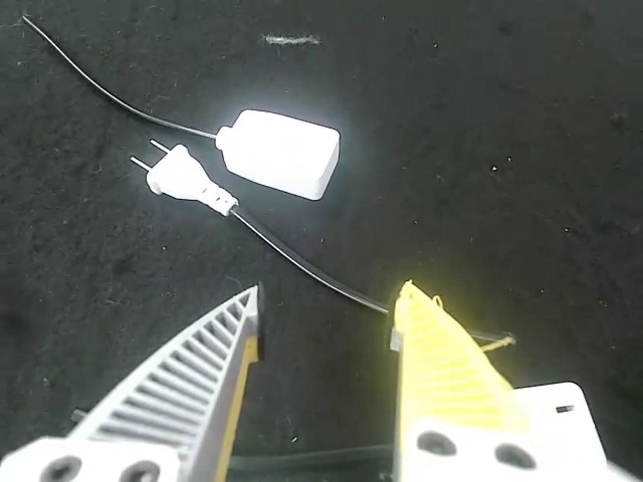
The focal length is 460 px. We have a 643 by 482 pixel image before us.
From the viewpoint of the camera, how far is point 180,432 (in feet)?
0.263

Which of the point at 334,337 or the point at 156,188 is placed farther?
the point at 156,188

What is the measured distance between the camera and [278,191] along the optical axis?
0.707ft

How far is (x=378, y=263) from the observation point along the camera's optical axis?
0.660 feet

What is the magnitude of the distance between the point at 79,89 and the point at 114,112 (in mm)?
26

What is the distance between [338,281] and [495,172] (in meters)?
0.101

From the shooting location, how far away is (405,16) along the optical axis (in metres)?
0.283

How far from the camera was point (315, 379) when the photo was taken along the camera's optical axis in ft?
0.580

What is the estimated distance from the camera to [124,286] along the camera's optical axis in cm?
19.0

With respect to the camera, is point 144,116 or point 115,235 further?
point 144,116

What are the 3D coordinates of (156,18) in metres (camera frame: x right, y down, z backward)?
(-0.090, -0.127, -0.270)

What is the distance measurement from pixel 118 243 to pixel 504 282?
169 millimetres

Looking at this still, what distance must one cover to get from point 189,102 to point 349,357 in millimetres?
153

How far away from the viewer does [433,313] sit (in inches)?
4.12

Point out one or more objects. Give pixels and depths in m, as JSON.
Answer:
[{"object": "white socket block", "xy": [279, 154], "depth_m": 0.202}, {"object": "loose plug", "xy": [180, 178], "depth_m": 0.204}]

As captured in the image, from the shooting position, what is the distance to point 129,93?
24.1cm

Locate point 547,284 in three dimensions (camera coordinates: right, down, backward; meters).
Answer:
(0.104, 0.022, -0.201)

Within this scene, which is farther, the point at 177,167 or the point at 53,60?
the point at 53,60
